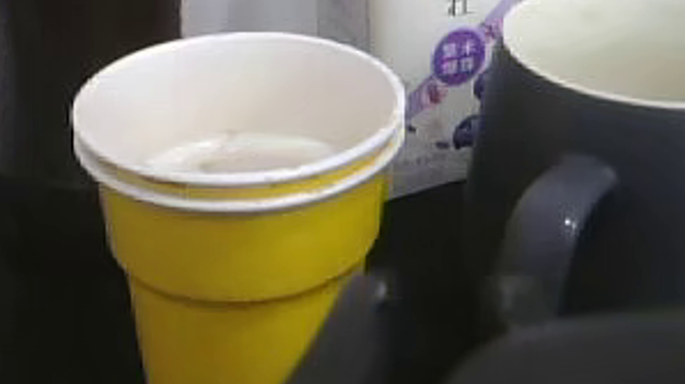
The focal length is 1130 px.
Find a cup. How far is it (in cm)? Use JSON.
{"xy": [235, 150], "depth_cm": 28.4}
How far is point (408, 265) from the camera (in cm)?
33.3
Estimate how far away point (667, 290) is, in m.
0.270
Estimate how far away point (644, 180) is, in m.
0.259
